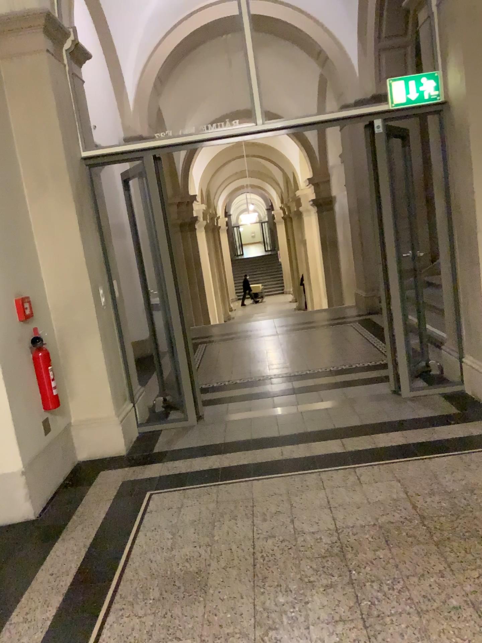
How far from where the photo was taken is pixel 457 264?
4.02 metres

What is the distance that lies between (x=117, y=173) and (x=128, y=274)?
0.88 m

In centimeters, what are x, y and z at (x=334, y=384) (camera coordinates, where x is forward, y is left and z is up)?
(478, -84, -63)

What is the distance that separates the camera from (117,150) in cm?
393

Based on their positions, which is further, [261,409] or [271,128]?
[261,409]

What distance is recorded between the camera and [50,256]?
3684 mm

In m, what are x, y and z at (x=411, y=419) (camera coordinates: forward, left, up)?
(3.70, -1.19, -0.73)

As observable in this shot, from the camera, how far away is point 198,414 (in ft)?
14.6

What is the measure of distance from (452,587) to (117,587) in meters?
1.38

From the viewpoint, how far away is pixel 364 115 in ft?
12.7

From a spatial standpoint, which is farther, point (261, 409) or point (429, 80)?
point (261, 409)

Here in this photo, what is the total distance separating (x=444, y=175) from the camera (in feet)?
13.3

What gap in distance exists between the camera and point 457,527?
2.41 m

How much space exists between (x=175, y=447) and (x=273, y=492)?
42.9 inches

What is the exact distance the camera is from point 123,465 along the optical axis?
12.0ft

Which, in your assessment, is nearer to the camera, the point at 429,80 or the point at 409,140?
the point at 429,80

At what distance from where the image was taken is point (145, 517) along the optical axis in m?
2.88

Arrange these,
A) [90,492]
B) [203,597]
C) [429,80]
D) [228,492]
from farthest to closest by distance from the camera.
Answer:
[429,80] > [90,492] > [228,492] > [203,597]

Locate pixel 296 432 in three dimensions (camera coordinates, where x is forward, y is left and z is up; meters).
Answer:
(3.80, -0.40, -0.84)

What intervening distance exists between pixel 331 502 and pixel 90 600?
4.09 feet

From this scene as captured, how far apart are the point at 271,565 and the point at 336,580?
0.97 feet

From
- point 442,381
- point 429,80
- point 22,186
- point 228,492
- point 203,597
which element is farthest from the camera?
point 442,381

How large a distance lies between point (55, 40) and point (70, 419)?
2576 millimetres
